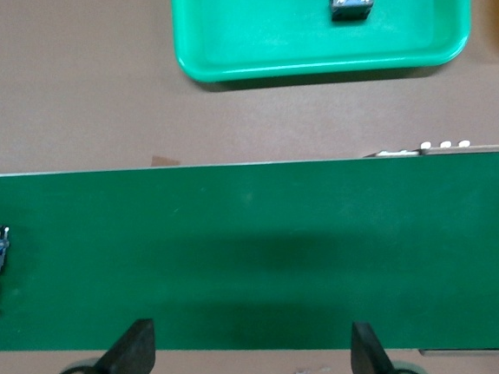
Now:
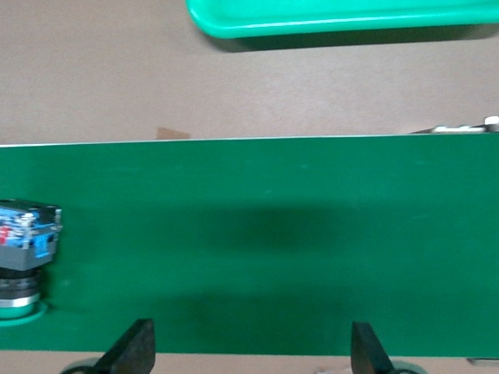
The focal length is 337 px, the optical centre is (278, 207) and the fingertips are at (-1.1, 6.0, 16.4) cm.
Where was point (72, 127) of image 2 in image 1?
[79, 157]
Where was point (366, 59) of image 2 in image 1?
[328, 95]
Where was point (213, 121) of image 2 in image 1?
[199, 150]
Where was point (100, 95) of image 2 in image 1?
[103, 129]
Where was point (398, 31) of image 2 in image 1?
[353, 73]
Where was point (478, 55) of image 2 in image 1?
[421, 90]
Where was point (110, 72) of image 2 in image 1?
[112, 110]
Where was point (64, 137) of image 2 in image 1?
[72, 166]
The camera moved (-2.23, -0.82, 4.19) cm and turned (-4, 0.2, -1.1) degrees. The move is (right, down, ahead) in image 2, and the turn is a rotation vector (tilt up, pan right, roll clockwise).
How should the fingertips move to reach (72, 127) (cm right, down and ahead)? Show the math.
Same point in image 1: (79, 157)
Lens distortion: small
With the camera's turn undone = (79, 157) rotated by (4, -0.2, 1.1) degrees = (76, 129)
Shift in x = 76 - 72 = 4 px, too small to triangulate
Estimated depth ≈ 29.1 cm
Right of the camera ≈ -18.0 cm
Down from the camera ≈ -7.1 cm
Offset = (right, down, depth) - fingertips = (-18.0, -7.1, 29.1) - (-1.1, 6.0, 16.4) = (-16.9, -13.1, 12.7) cm
Between the fingers? no
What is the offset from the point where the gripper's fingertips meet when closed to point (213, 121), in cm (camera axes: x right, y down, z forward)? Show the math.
Same point in image 1: (199, 150)
Lens distortion: small
With the camera's turn undone = (199, 150) rotated by (4, -0.2, 1.1) degrees = (198, 124)
Shift in x = 198 - 213 = -15 px
Pixels from centre = 198 - 278 = -80 px
Depth = (focal length · move right - pixels from centre · move ahead) / shift = (337 · (-2.23) - (-80) · 4.19) / (-15) = (-751.51 - (-335.2)) / (-15) = -416.31 / (-15) = 27.8 cm
Right of the camera = (x - centre x) · depth / focal length = (213 - 278) · 27.8 / 337 = -5.4 cm
Down from the camera = (y - centre y) · depth / focal length = (121 - 207) · 27.8 / 337 = -7.1 cm
Offset = (right, down, depth) - fingertips = (-5.4, -7.1, 27.8) - (-1.1, 6.0, 16.4) = (-4.3, -13.1, 11.4) cm
Between the fingers? no
